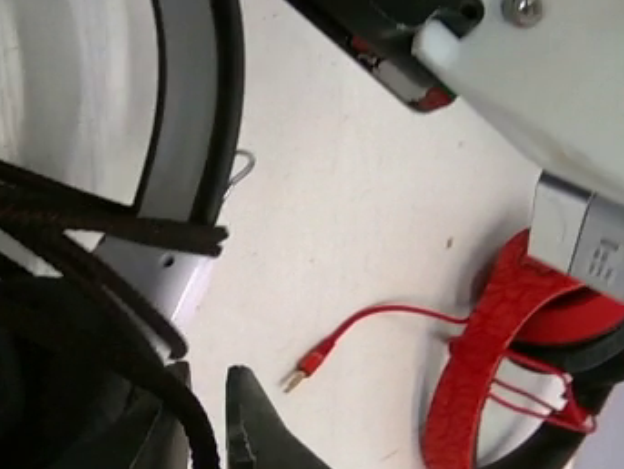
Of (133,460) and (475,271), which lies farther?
(475,271)

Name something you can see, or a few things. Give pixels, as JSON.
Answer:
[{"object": "braided cable", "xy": [197, 457]}]

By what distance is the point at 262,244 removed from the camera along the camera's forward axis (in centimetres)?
30.9

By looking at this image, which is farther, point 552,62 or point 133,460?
point 552,62

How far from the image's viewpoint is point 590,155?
0.113 metres

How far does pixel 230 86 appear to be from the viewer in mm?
201

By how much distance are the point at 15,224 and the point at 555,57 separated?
10.7cm

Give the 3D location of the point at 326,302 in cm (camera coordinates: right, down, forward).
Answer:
(0.7, 3.3, 34.7)

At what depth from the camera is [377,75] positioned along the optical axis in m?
0.124

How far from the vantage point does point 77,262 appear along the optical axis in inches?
6.23

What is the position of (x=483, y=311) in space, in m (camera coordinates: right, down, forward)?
(0.094, 0.044, 0.405)

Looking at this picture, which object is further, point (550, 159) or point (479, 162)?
point (479, 162)

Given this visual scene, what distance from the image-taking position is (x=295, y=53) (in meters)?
0.305

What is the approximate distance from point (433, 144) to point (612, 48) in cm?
27.7

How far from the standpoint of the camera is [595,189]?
12.2cm

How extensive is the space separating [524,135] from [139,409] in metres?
0.075

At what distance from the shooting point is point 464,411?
0.398 m

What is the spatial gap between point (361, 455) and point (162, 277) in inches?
9.57
